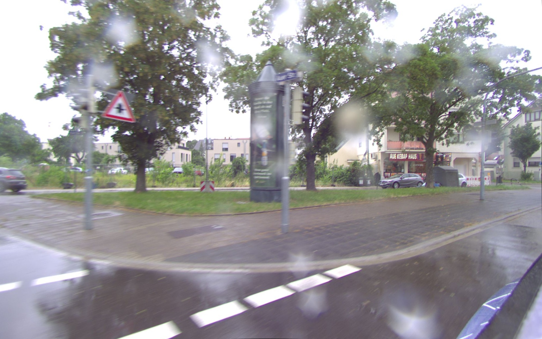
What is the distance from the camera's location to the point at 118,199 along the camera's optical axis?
1120 cm

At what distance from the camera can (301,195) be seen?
12932 mm

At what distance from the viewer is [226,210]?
8259 millimetres

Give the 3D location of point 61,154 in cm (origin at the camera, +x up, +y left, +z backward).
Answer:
(289, 5185, -7056)

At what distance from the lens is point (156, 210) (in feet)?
28.4

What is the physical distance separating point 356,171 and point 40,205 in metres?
26.3

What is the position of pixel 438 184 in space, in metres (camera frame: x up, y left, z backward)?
(-1.30, -12.51, -20.44)

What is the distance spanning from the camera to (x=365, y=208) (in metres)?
9.59

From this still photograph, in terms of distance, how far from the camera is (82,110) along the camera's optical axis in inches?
259

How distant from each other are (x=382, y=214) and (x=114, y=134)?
1222 centimetres

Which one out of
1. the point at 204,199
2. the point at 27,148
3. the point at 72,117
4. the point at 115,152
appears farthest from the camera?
the point at 27,148

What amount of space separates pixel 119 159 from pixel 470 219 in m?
14.6

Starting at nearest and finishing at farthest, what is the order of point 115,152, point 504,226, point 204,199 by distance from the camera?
1. point 504,226
2. point 204,199
3. point 115,152

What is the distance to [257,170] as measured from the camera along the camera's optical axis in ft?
34.6

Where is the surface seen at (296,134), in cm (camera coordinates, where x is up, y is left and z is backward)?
(188, -176, -1710)

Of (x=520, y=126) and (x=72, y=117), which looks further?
(x=520, y=126)

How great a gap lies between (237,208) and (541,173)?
50.8m

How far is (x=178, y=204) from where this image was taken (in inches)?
377

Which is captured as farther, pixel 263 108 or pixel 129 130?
pixel 129 130

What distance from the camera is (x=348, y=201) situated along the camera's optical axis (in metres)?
10.8

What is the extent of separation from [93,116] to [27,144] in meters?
89.7

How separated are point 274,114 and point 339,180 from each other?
22316mm

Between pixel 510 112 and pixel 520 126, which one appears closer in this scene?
pixel 510 112
